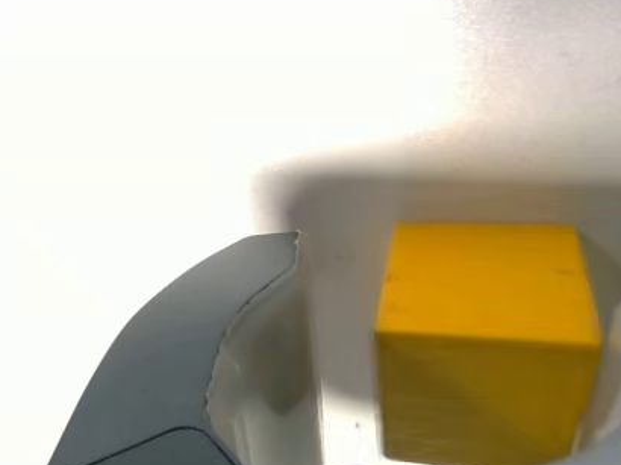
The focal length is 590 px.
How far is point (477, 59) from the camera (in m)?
0.11
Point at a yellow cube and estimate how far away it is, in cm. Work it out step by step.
Position in the image: (486, 330)
Edges: (377, 347), (600, 347)
Apparent span = 600 − 377 = 223 px
Real span ≈ 3.7 cm
Depth = focal length × real span ÷ apparent span = 590 × 3.7 ÷ 223 = 9.8 cm
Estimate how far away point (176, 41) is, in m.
0.13
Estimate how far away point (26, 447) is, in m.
0.25
